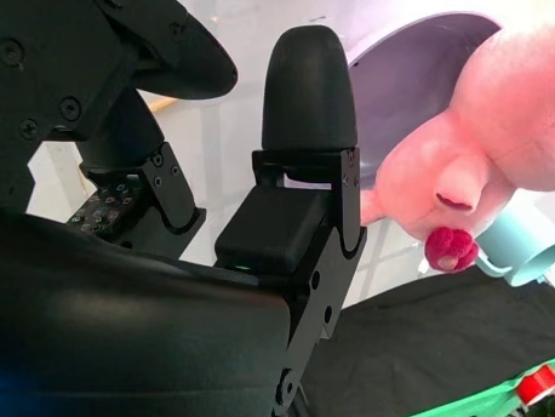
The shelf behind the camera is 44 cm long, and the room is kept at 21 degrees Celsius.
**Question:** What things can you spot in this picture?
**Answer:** Black gripper, pink plush toy, purple bowl, light blue cup, black cloth

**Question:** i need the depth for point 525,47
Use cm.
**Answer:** 25.4 centimetres

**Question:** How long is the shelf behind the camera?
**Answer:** The shelf is 44 cm long.

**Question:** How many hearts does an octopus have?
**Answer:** An octopus has three hearts.

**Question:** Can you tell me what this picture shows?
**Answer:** A black robotic gripper is seen up close beside a pink plush toy, with a purple bowl, a light blue cup and a black cloth nearby.

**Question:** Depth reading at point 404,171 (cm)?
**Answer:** 30.0 centimetres

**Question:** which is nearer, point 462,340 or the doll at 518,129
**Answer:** The doll at 518,129

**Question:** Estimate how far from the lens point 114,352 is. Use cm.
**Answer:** 6.3 centimetres

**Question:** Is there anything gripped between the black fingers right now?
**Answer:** No, there is nothing visible between the gripper's fingers.

